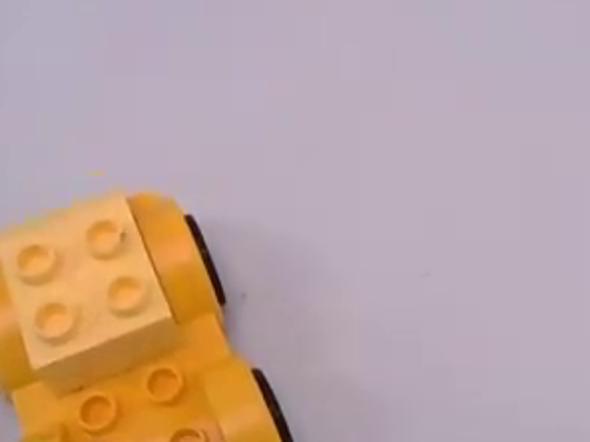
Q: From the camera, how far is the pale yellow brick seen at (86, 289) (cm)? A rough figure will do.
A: 18 centimetres.
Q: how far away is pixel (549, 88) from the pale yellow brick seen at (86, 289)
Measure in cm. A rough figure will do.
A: 16 centimetres.
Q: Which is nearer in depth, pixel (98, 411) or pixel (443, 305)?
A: Pixel (98, 411).
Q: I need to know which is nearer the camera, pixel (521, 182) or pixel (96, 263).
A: Pixel (96, 263).
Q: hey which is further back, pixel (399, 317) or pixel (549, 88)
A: Pixel (549, 88).
